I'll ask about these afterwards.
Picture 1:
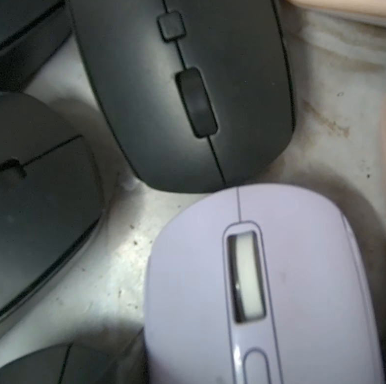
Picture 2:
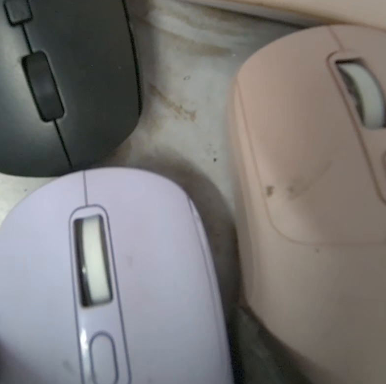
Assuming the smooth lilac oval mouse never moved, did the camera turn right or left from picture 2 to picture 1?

left

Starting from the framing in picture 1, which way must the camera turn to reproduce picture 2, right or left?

right

